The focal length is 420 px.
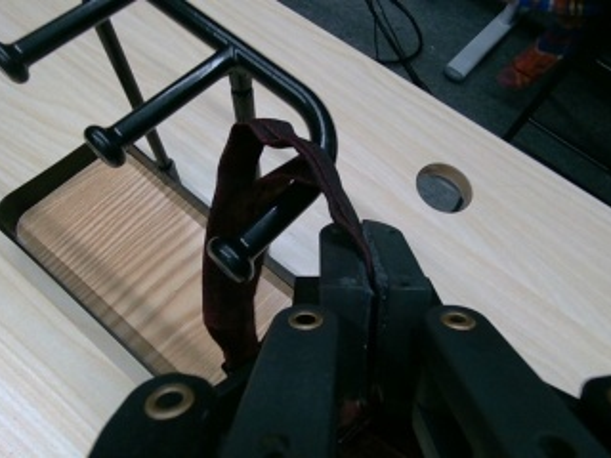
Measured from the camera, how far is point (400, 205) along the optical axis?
336 mm

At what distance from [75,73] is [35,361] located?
0.245 m

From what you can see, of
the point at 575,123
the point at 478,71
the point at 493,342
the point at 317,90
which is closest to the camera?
the point at 493,342

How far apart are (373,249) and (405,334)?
2.2 cm

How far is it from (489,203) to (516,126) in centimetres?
89.6

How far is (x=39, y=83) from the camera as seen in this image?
358mm

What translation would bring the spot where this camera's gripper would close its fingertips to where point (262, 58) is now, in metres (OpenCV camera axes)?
(-0.026, -0.060, 0.013)

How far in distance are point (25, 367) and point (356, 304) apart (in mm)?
264

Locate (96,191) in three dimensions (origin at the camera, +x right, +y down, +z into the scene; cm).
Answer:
(-15.2, -2.7, 30.5)

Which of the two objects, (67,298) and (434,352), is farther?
(67,298)

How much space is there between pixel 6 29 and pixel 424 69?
124.2 cm

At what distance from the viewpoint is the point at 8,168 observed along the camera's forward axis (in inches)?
12.59

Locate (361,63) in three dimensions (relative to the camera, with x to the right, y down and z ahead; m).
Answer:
(0.056, -0.163, 0.406)

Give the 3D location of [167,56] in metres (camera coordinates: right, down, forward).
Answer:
(-0.128, -0.160, 0.386)

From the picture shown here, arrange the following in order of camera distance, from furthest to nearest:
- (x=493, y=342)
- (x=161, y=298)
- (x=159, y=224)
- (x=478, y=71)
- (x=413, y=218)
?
(x=478, y=71)
(x=413, y=218)
(x=159, y=224)
(x=161, y=298)
(x=493, y=342)

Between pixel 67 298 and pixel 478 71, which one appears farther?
pixel 478 71

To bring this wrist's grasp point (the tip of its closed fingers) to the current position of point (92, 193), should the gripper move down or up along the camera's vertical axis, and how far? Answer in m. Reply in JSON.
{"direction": "up", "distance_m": 0.034}

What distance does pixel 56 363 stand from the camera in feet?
0.857

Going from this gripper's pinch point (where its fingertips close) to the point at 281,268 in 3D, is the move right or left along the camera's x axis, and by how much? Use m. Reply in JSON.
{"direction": "left", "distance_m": 0.029}

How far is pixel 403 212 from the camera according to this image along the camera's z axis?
0.332 metres

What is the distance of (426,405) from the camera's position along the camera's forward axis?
7.4 cm

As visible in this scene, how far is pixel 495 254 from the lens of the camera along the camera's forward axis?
0.323 metres

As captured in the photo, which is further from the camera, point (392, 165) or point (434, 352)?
point (392, 165)

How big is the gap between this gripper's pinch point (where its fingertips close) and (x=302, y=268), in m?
0.194

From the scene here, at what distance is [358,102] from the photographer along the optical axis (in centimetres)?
38.3

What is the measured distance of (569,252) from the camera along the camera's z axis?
0.329m

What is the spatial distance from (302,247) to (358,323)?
23.0cm
